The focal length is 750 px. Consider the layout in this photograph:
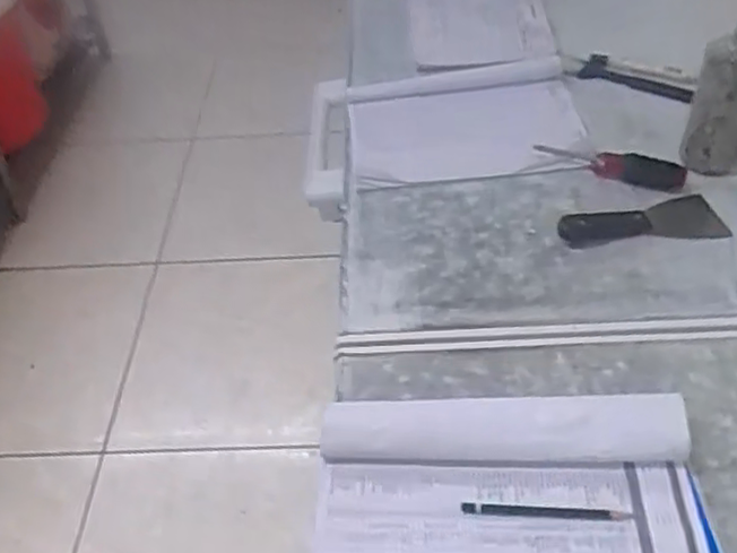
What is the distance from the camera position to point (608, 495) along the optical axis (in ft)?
1.962

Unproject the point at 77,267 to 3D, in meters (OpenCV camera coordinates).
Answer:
(-0.859, -0.027, 2.219)

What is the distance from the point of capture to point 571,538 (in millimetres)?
579

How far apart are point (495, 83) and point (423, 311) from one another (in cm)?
43.8

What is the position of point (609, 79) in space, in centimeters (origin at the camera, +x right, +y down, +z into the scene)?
(34.0, -27.7, 106.4)

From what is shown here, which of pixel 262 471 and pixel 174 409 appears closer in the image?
pixel 262 471

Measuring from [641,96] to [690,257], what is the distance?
1.038ft

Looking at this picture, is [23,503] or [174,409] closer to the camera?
[23,503]

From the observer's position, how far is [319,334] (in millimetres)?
1962

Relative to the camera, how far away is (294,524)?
1486 millimetres

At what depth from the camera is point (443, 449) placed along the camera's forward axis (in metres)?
0.632

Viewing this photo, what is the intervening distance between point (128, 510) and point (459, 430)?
122.6 cm

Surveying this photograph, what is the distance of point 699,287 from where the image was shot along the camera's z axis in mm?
778

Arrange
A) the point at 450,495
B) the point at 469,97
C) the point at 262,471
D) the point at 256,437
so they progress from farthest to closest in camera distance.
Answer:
the point at 256,437 → the point at 262,471 → the point at 469,97 → the point at 450,495

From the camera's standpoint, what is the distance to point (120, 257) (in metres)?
2.226

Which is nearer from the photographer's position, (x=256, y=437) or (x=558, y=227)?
(x=558, y=227)

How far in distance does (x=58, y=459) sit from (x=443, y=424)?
1.356 m

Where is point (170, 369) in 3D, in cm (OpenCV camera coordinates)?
(-54.9, 25.7, 208.5)

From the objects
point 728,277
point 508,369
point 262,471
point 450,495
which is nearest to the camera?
point 450,495

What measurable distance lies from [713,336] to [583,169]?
0.276m

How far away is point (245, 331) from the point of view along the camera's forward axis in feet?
6.742

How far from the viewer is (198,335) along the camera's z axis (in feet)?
6.861

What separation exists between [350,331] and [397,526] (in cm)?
21.4
